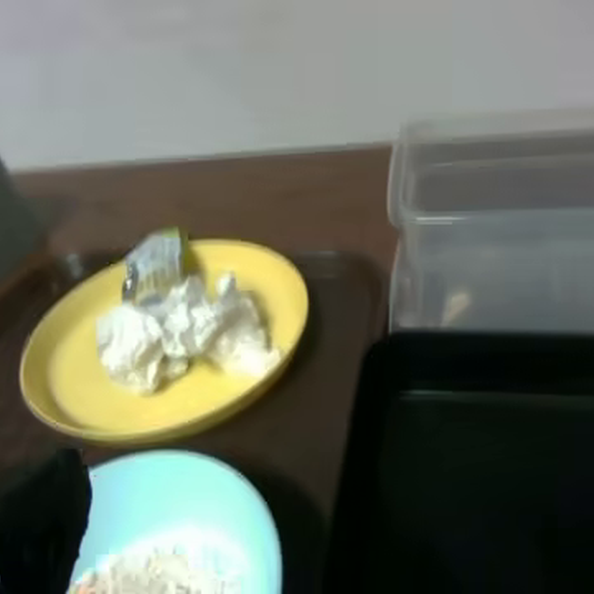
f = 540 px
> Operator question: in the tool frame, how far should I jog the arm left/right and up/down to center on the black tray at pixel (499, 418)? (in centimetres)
8.3 to the right / 10.7 down
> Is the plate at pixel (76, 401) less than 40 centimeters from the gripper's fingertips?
Yes.
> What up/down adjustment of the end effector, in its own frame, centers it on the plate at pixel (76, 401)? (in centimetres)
12.3 down
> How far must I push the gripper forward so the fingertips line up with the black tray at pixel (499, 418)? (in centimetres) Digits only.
16.1
